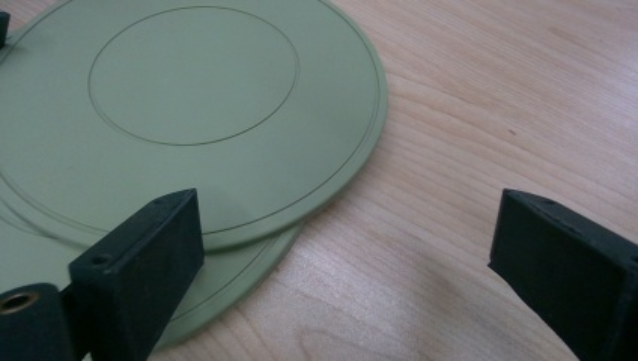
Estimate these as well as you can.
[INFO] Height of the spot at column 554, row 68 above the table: 0 mm
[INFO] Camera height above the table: 113 mm
